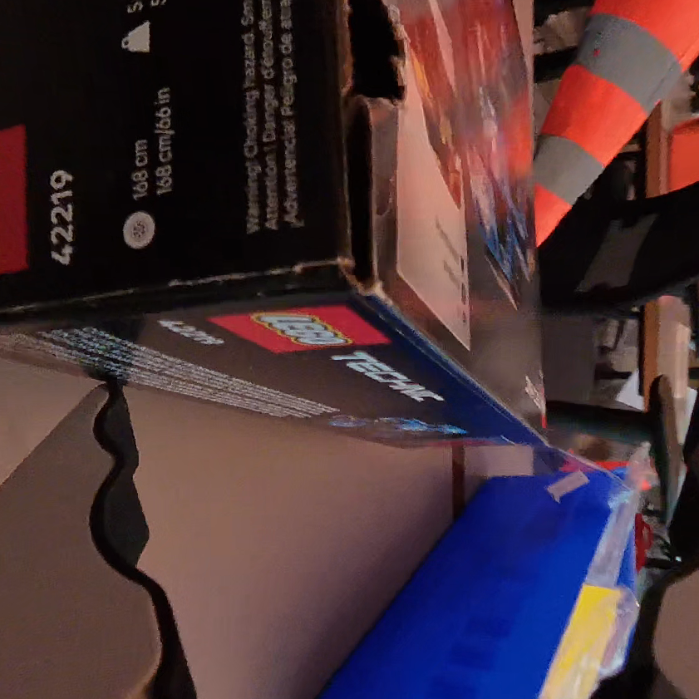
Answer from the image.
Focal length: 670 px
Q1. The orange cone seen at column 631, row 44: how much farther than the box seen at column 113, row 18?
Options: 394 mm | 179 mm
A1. 394 mm

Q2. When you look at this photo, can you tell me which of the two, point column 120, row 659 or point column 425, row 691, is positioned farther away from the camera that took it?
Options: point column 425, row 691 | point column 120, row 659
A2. point column 425, row 691

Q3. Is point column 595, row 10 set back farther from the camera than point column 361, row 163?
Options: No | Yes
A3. Yes

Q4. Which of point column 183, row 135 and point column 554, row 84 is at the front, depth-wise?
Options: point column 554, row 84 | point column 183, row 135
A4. point column 183, row 135

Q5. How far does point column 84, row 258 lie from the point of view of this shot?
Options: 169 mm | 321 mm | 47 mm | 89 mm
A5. 89 mm

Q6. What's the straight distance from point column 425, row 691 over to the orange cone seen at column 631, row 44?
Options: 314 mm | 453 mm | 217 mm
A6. 453 mm

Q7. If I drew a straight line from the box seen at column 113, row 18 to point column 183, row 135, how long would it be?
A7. 20 mm

